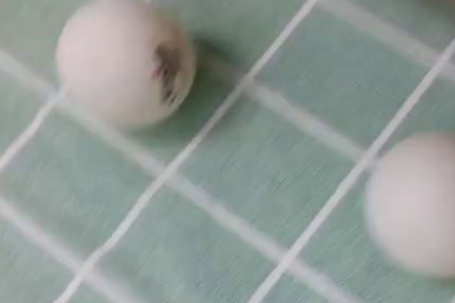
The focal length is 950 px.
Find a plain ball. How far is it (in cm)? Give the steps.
Position in the image: (442, 197)
Opposite edges: (442, 134), (442, 278)
Size in pixels = 278 - 134 = 144 px
True size: about 4.0 cm
Distance = focal length * true size / size in pixels = 950 * 4.0 / 144 = 26.4 cm
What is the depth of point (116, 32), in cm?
27.3
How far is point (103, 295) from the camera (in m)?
0.284
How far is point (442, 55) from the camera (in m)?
0.295
